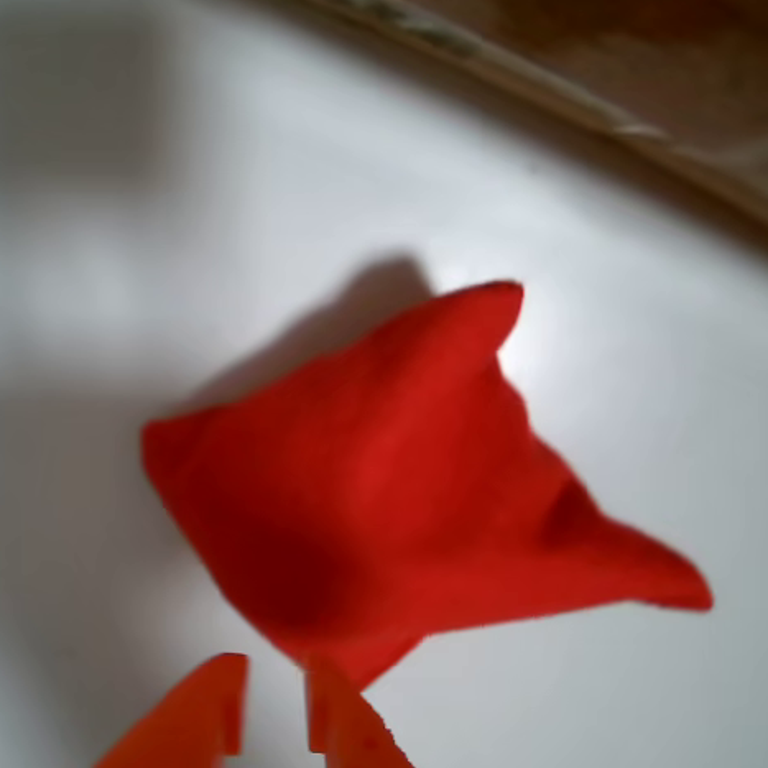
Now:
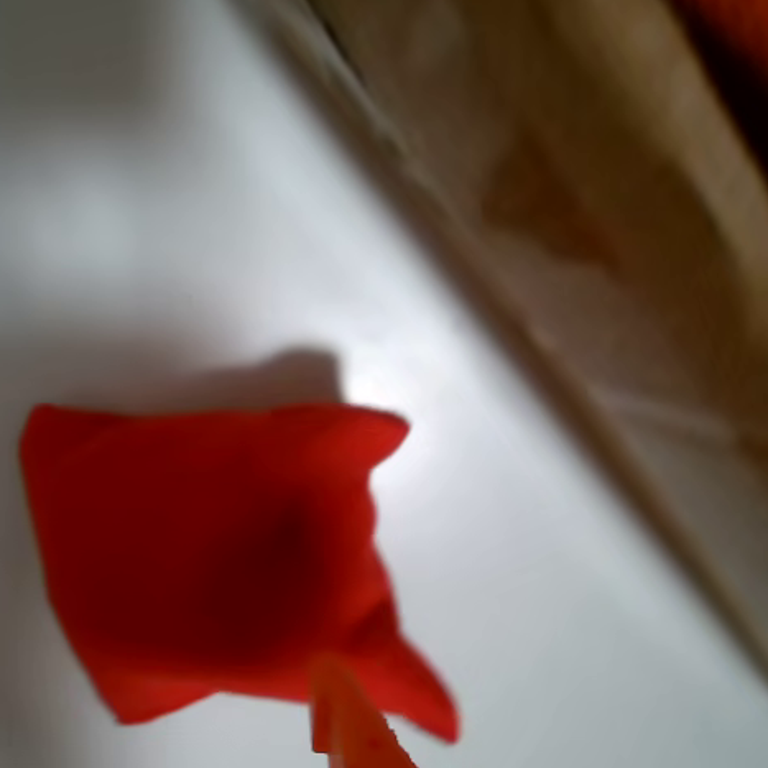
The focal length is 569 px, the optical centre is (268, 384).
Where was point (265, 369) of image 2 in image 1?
[346, 299]
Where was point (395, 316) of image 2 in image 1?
[459, 185]
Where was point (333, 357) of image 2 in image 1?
[410, 258]
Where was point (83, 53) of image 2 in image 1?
[48, 74]
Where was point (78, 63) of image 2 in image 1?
[48, 85]
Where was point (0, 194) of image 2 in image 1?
[37, 243]
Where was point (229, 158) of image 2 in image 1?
[223, 105]
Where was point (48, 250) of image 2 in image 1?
[99, 276]
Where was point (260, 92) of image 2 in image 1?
[225, 23]
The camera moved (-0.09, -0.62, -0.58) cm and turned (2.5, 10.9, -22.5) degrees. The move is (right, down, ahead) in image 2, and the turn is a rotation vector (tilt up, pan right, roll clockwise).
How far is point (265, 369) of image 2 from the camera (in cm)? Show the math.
Match in image 1: (346, 299)
Lens distortion: small
Corrected for the turn = (346, 299) rotated by (-2.5, -10.9, 22.5) degrees = (261, 339)
Shift in y = 339 - 369 = -30 px
Pixels from centre = 339 - 384 = -45 px
Depth = (focal length × move down - pixels from centre × move ahead) / shift = (569 × (-0.62) - (-45) × (-0.58)) / (-30) = (-352.78 - 26.1) / (-30) = -378.88 / (-30) = 12.6 cm
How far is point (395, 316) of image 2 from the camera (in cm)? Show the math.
Match in image 1: (459, 185)
Lens distortion: small
Corrected for the turn = (459, 185) rotated by (-2.5, -10.9, 22.5) degrees = (398, 284)
Shift in y = 284 - 316 = -32 px
Pixels from centre = 284 - 384 = -100 px
Depth = (focal length × move down - pixels from centre × move ahead) / shift = (569 × (-0.62) - (-100) × (-0.58)) / (-32) = (-352.78 - 58) / (-32) = -410.78 / (-32) = 12.8 cm
